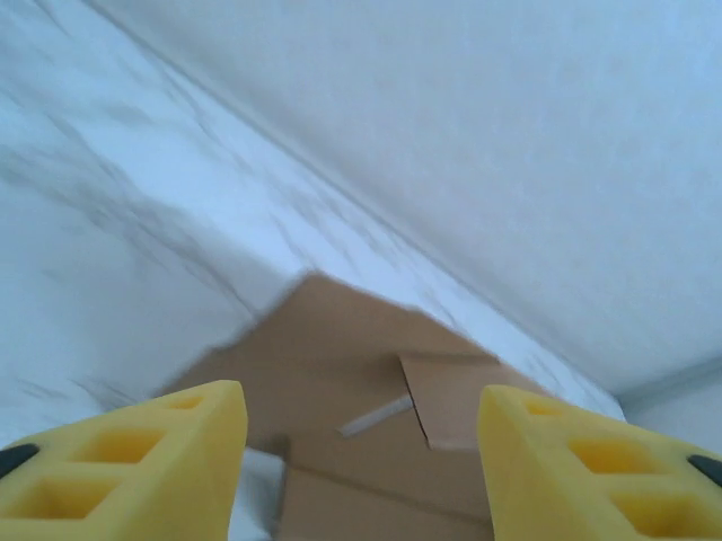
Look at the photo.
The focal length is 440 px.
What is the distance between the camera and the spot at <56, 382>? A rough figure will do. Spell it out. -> twenty-three centimetres
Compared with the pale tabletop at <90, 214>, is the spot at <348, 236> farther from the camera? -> yes
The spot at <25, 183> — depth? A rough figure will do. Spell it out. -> twenty-eight centimetres
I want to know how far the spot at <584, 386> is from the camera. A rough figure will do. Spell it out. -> seventy-five centimetres
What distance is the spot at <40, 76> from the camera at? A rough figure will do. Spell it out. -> thirty-three centimetres
